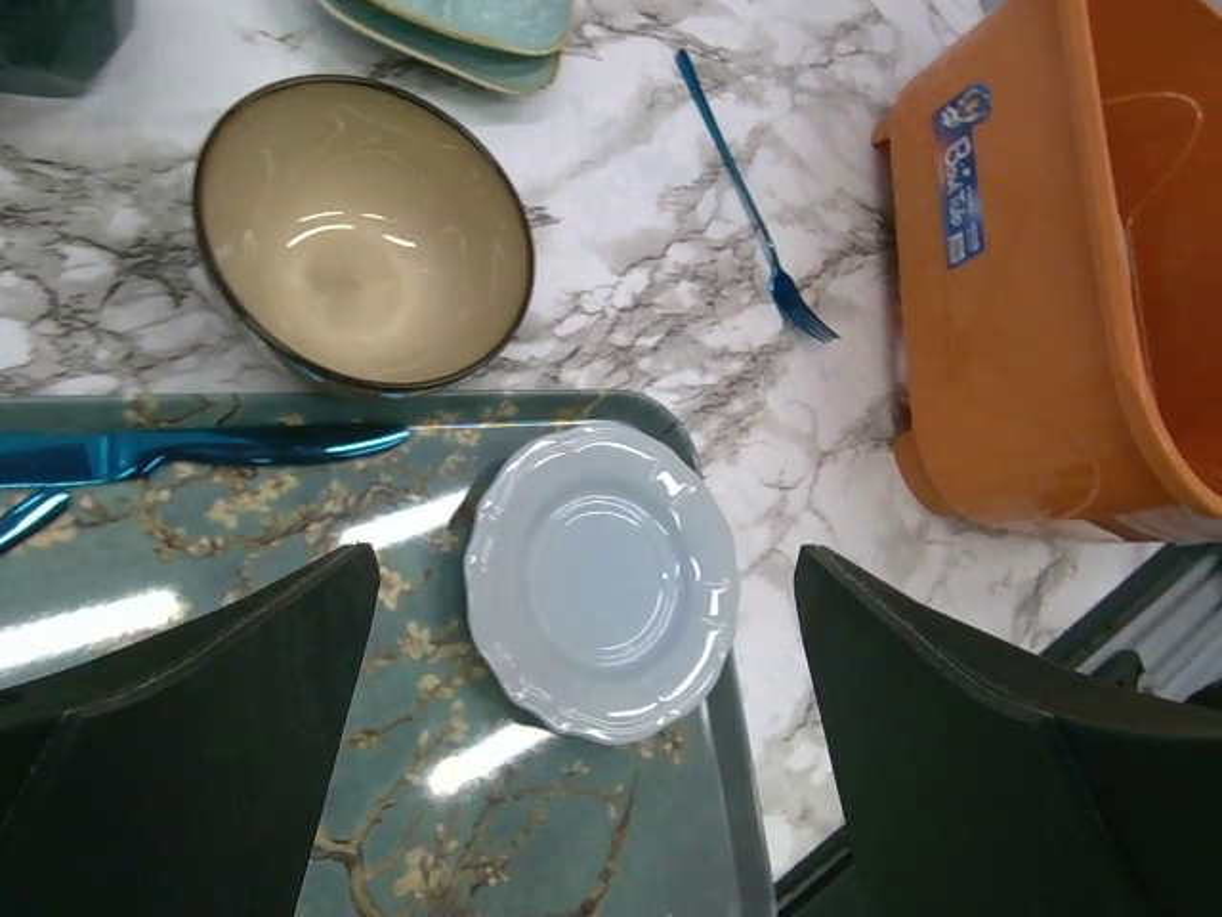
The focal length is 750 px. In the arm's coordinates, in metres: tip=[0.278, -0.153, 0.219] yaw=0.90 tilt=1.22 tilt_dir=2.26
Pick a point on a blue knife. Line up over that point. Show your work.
Blue knife: pixel (35, 459)
Where the gripper would land: (369, 629)
Offset right in the picture ≈ -0.124 m
Offset up in the picture ≈ 0.053 m
Picture right, in the arm's axes = (cos(yaw), sin(yaw)) = (cos(0.90), sin(0.90)) = (0.622, 0.783)
Picture up, in the arm's axes = (-sin(yaw), cos(yaw)) = (-0.783, 0.622)
Move = offset right × picture right + offset up × picture up = -0.124 × (0.622, 0.783) + 0.053 × (-0.783, 0.622) = (-0.119, -0.064) m
Target = tip + move = (0.278, -0.153) + (-0.119, -0.064) = (0.159, -0.217) m
Length of the move = √((-0.119)² + (-0.064)²) = 0.135 m
Lined up before moving (within 0.02 m)? 0.135 ≥ 0.02, so no
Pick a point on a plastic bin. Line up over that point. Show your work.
Plastic bin: pixel (1058, 144)
Where the gripper would land: (369, 629)
Offset right in the picture ≈ 0.318 m
Offset up in the picture ≈ 0.267 m
Picture right, in the arm's axes = (cos(yaw), sin(yaw)) = (cos(0.90), sin(0.90)) = (0.622, 0.783)
Picture up, in the arm's axes = (-sin(yaw), cos(yaw)) = (-0.783, 0.622)
Move = offset right × picture right + offset up × picture up = 0.318 × (0.622, 0.783) + 0.267 × (-0.783, 0.622) = (-0.011, 0.415) m
Target = tip + move = (0.278, -0.153) + (-0.011, 0.415) = (0.267, 0.262) m
Length of the move = √((-0.011)² + 0.415²) = 0.415 m
Lined up before moving (within 0.02 m)? 0.415 ≥ 0.02, so no
